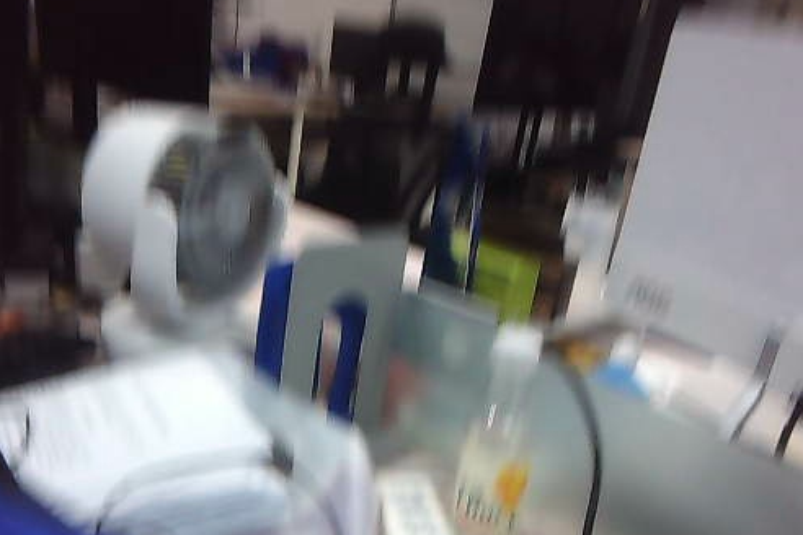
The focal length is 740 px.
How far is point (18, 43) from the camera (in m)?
1.027
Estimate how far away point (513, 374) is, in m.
0.614
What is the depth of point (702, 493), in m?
0.623
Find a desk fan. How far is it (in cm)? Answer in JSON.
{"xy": [183, 199], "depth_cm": 79.9}
